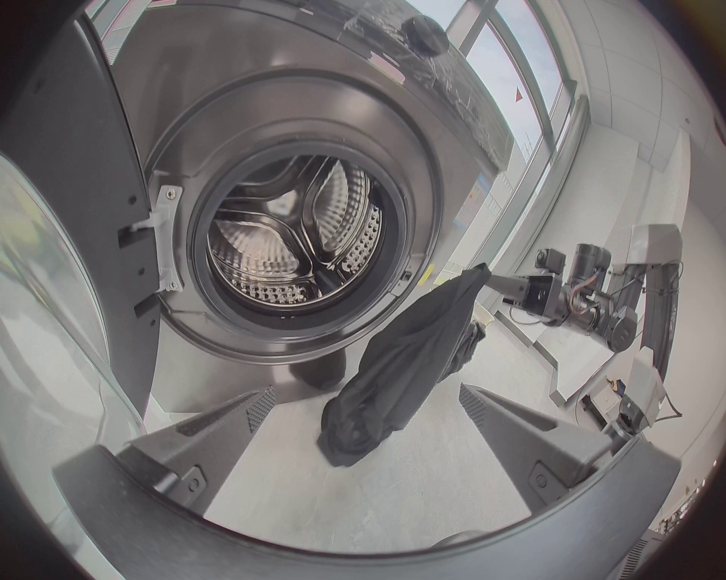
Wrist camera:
Operator: At what distance from the camera does the surface at (478, 203) appear in cm? Answer in a sentence.
Robot: That's 34.4 centimeters.
Operator: Distance of the surface at (293, 458) from the lens in cm? Tell me briefly.
Robot: 38.5 centimeters or so.
Operator: Tell me the distance from the viewpoint to the surface at (385, 216). (in cm) Tell me briefly.
Robot: Looks like 31.4 centimeters.
Operator: Need depth of the surface at (398, 168) from the camera. (in cm) Tell me briefly.
Robot: Depth: 23.8 centimeters.
Operator: Give the range difference of the surface at (447, 168) relative to the surface at (201, 201). (in cm) Answer in a sentence.
Robot: It's 10.3 centimeters deeper.
Operator: Does the surface at (326, 141) lie beyond 24 centimeters of the camera? Answer yes or no.
Robot: no
Operator: Length of the straight line joining the surface at (398, 168) and the surface at (201, 201) in cm? Tell me briefly.
Robot: Estimated: 24.1 centimeters.
